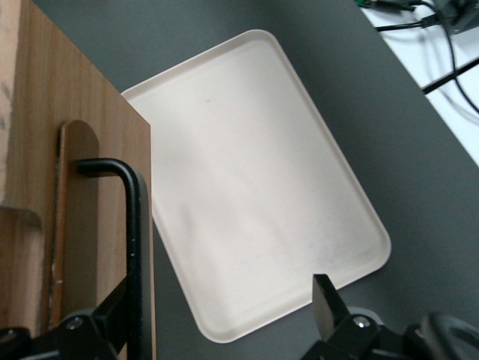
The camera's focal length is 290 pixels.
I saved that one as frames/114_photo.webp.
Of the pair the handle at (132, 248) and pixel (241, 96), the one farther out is pixel (241, 96).
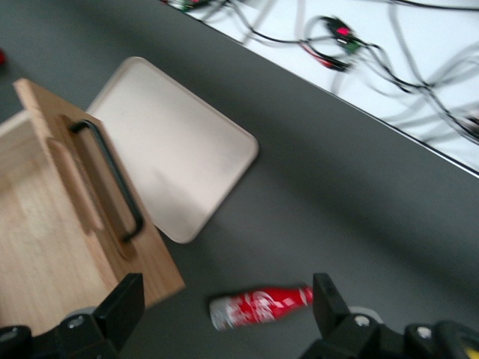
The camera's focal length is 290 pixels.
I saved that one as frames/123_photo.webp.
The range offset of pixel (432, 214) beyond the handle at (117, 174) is 20.4 centimeters.
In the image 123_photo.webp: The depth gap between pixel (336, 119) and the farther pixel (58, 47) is 12.7 centimeters.
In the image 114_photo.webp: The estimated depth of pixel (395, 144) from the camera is 39.7 centimeters.
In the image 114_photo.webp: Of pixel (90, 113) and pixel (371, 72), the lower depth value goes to pixel (90, 113).
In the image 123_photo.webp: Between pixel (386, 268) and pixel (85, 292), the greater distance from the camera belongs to pixel (386, 268).
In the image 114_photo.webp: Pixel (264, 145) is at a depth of 40.9 centimeters.
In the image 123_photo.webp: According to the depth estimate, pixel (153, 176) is 61.7 centimeters from the camera.
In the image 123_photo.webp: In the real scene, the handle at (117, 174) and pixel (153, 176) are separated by 30.4 centimeters, point to point.
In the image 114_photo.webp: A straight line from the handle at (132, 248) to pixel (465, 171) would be 43.4 centimeters long.
